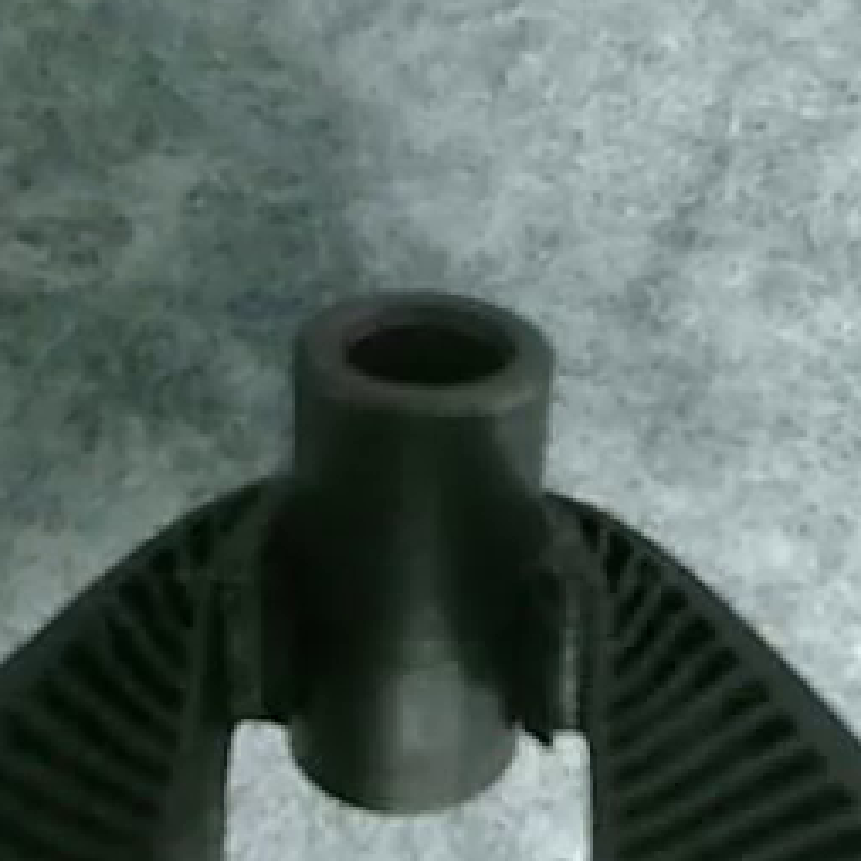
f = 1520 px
The sleeve at 415,442 has a width of 2.2 cm.
End to end, the sleeve at 415,442 spans about 3.8 cm.
